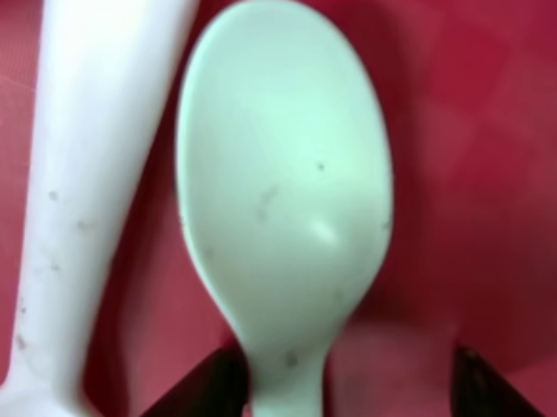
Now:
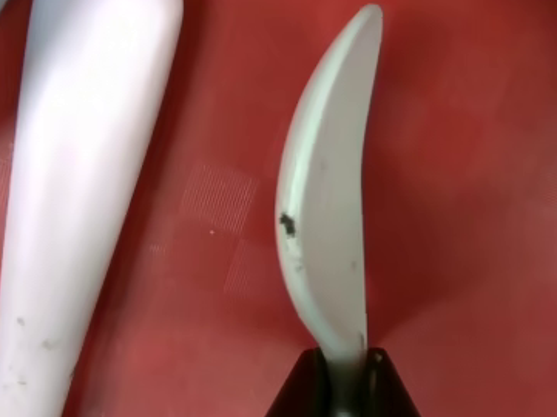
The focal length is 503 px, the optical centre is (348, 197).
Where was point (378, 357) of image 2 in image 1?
on the gripper
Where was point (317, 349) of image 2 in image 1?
on the gripper
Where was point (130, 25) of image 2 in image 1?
out of view
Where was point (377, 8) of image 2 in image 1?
out of view
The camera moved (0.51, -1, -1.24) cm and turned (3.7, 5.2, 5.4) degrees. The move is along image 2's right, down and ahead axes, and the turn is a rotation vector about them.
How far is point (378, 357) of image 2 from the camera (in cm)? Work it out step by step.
Match in image 1: it moves with the camera, so can't triangulate
Estimated depth ~ 8.6 cm
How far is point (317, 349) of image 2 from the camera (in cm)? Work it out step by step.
Match in image 1: it moves with the camera, so can't triangulate
Estimated depth ~ 9.1 cm
